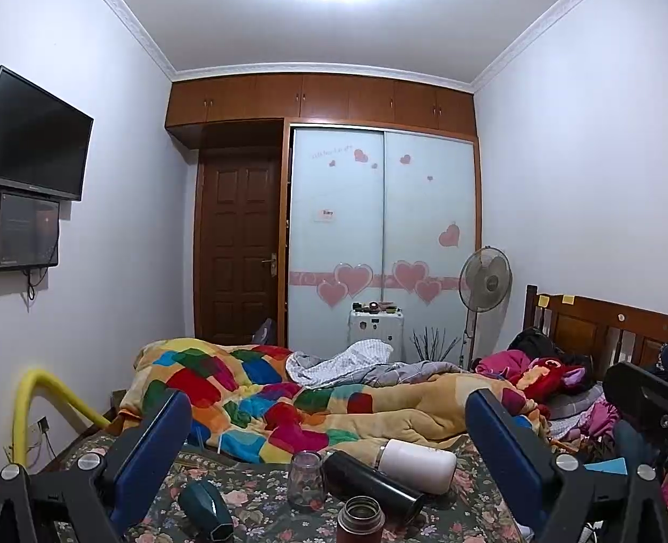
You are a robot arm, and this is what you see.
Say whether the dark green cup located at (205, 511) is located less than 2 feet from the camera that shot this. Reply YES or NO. YES
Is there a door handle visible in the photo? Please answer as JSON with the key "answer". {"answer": "yes"}
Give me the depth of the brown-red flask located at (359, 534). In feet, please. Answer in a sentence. Looking through the camera, the brown-red flask located at (359, 534) is about 1.0 feet away.
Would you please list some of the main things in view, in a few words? Bed, bottles, quilt, fan, wardrobe, door, wall-mounted screen
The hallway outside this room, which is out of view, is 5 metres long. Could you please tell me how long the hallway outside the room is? 5 metres
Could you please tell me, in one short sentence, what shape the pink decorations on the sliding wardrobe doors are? The pink decorations are heart-shaped.
